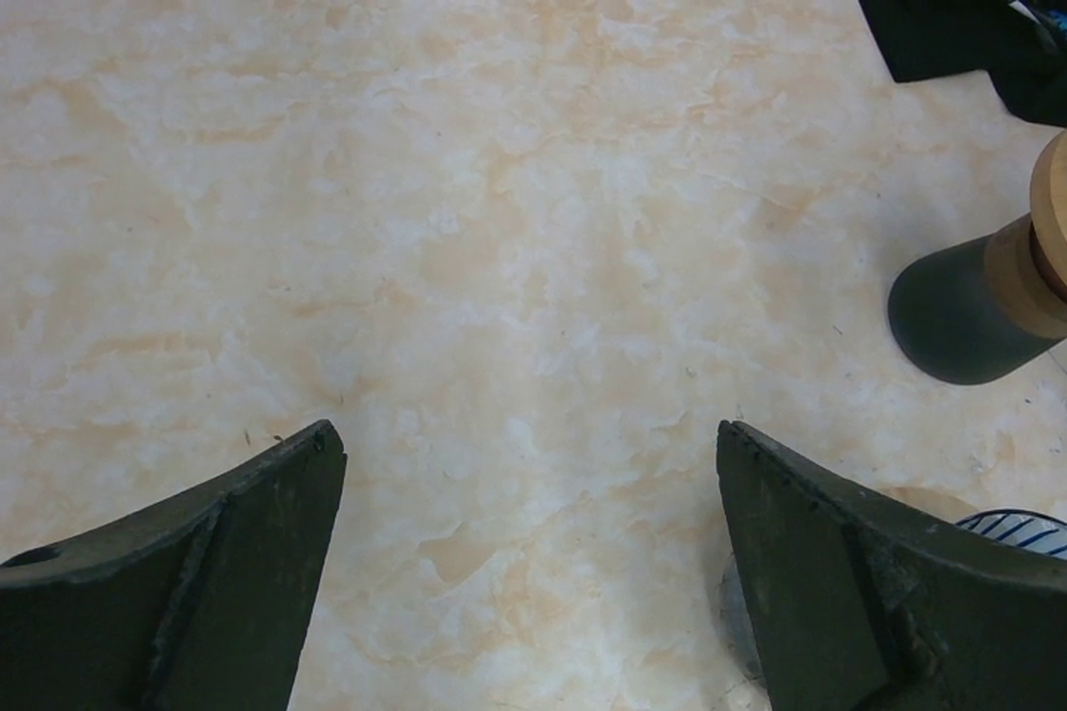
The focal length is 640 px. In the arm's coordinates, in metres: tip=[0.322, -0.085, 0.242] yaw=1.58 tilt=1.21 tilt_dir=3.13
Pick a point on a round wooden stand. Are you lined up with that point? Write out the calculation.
Round wooden stand: at (996, 296)
Where the gripper would land if it went straight down: (501, 523)
Error right in the picture ≈ 0.265 m
Error up in the picture ≈ 0.116 m
Picture right, in the arm's axes = (cos(yaw), sin(yaw)) = (cos(1.58), sin(1.58)) = (-0.009, 1.000)
Picture up, in the arm's axes = (-sin(yaw), cos(yaw)) = (-1.000, -0.009)
Move = error right × picture right + error up × picture up = 0.265 × (-0.009, 1.000) + 0.116 × (-1.000, -0.009) = (-0.118, 0.264) m
Goal = tip + move = (0.322, -0.085) + (-0.118, 0.264) = (0.204, 0.179) m
Distance to move = √((-0.118)² + 0.264²) = 0.289 m
Lined up (within 0.02 m)? 0.289 ≥ 0.02, so no
